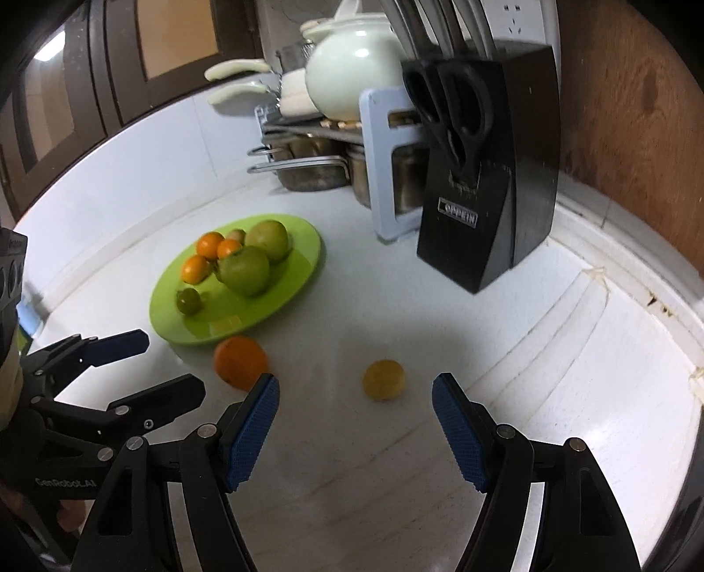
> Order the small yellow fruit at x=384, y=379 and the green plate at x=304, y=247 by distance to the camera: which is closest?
the small yellow fruit
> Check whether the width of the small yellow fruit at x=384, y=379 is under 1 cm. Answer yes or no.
no
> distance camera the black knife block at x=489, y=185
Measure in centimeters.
17.1 cm
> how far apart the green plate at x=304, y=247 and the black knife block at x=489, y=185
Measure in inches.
7.7 in
